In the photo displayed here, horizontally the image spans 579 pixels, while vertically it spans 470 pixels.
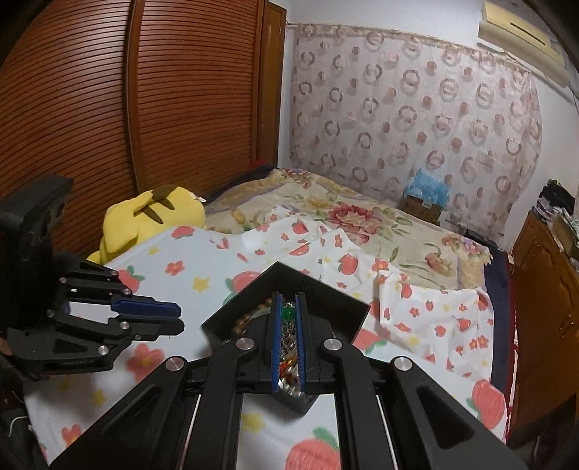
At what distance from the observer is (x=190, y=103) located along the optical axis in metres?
0.806

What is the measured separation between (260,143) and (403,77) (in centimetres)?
129.9

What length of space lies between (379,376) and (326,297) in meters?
0.189

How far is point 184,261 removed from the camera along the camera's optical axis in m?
0.358

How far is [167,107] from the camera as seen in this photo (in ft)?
2.369

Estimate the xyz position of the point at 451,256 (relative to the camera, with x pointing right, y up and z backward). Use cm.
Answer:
(76.2, -9.2, -86.2)

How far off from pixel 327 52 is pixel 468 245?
1.900 m

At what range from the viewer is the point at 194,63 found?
0.710 meters

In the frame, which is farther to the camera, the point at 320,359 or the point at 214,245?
the point at 214,245

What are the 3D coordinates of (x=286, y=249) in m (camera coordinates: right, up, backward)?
(-0.012, -0.052, -0.797)

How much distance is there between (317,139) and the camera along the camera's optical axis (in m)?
2.030

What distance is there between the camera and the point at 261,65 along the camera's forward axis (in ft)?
3.291

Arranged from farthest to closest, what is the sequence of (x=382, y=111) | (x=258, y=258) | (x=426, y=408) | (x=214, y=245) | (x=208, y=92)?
(x=382, y=111) > (x=208, y=92) > (x=258, y=258) > (x=214, y=245) > (x=426, y=408)

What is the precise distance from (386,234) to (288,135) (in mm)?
1648

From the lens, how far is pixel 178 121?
799mm

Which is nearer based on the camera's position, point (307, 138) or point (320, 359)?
point (320, 359)

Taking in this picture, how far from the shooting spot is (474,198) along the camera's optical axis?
137.2 centimetres

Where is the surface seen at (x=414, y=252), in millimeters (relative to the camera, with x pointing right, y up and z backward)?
(556, -71, -893)

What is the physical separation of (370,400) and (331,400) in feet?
0.605

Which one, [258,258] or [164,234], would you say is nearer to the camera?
[164,234]

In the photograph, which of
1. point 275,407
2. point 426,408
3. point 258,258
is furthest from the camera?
point 258,258

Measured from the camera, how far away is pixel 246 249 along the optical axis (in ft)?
2.482

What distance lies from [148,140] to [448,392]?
109.5cm
